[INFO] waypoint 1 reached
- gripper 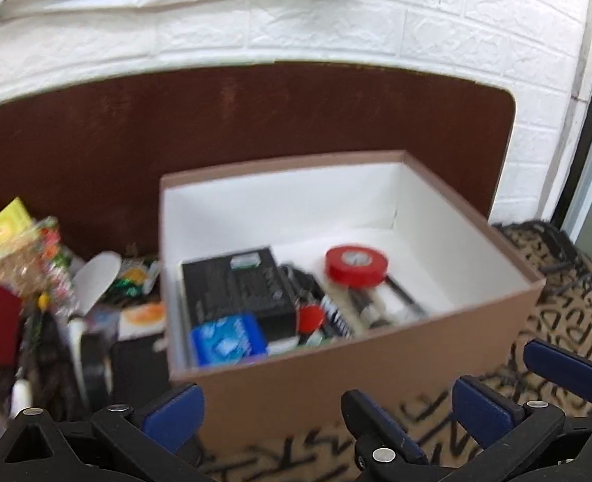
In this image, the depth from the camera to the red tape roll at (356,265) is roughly 43.6 cm.
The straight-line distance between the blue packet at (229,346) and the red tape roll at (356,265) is 18.5 cm.
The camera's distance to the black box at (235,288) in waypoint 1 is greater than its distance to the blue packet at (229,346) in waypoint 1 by 7.0 cm.
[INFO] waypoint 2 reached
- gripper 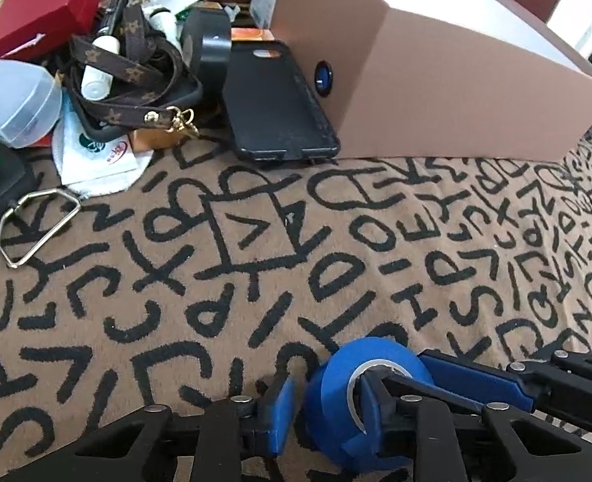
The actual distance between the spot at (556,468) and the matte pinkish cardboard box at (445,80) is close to 23.5 cm.
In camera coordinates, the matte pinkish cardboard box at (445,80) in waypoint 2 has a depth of 22.8 cm.
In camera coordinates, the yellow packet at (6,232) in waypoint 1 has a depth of 34.9 cm.
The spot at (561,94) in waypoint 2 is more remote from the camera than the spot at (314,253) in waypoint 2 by 5.4 cm.
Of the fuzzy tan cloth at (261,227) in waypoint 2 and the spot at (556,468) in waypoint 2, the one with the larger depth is the fuzzy tan cloth at (261,227) in waypoint 2.
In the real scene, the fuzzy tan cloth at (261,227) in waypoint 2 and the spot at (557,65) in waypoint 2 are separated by 25.2 cm, point to point.
